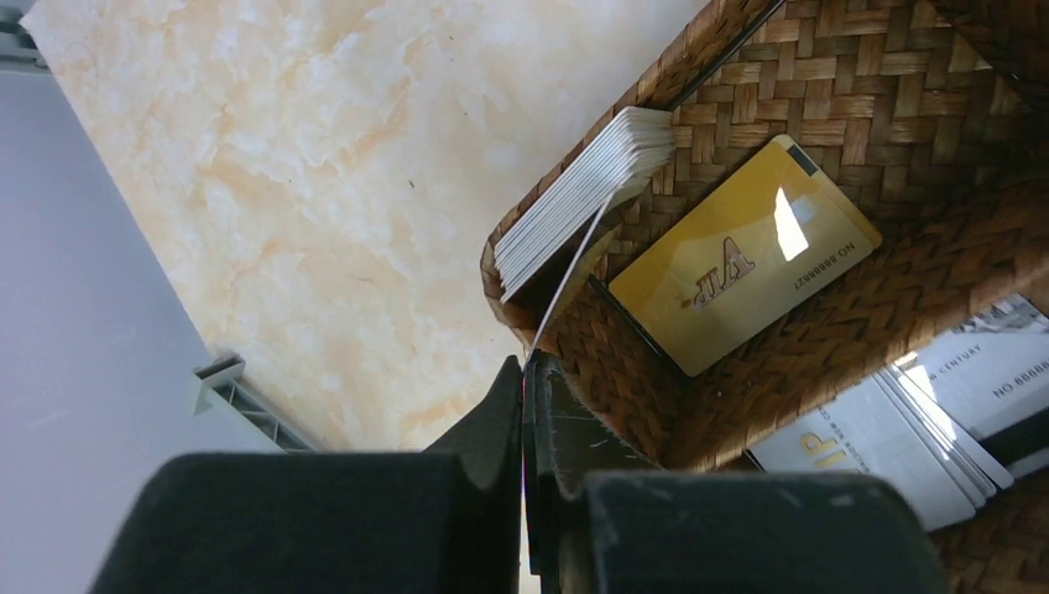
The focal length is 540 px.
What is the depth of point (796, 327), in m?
0.179
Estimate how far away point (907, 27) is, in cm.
17.1
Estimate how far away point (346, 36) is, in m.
0.250
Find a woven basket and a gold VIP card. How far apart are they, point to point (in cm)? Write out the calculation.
Woven basket: at (916, 116), depth: about 17.6 cm
Gold VIP card: at (777, 234), depth: about 19.1 cm
Offset across the image: about 5.5 cm
Depth offset = 19.1 - 17.6 = 1.5 cm
Straight-line distance = sqrt(offset across the image^2 + depth offset^2) = sqrt(5.5^2 + 1.5^2) = 5.7 cm
